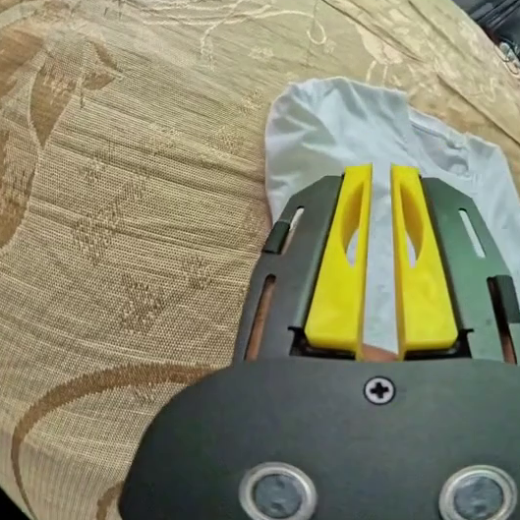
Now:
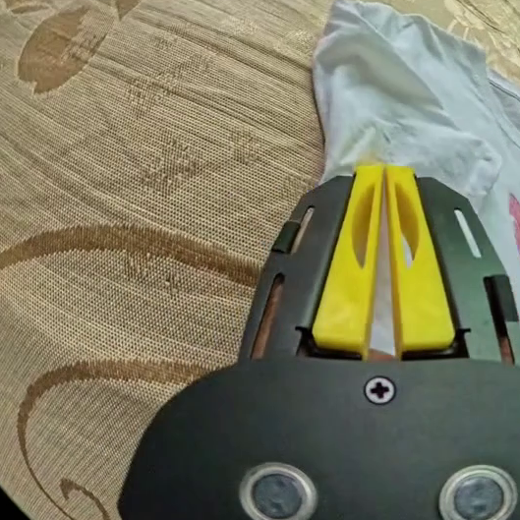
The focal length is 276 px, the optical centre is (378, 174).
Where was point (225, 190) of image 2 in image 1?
[192, 316]
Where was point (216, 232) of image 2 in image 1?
[196, 353]
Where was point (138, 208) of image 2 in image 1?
[126, 349]
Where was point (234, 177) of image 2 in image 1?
[195, 303]
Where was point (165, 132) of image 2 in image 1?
[124, 275]
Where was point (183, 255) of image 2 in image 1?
[177, 377]
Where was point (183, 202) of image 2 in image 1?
[161, 336]
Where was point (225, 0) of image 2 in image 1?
[142, 103]
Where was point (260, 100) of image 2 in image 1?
[198, 221]
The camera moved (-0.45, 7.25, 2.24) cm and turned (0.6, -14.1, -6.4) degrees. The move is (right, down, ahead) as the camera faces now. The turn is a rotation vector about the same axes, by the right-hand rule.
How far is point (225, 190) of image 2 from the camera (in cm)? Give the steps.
In image 1: (192, 316)
Lens distortion: too large to triangulate
Depth ≈ 14.4 cm
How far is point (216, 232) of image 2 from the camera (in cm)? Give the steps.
In image 1: (196, 353)
Lens distortion: too large to triangulate
Depth ≈ 13.4 cm
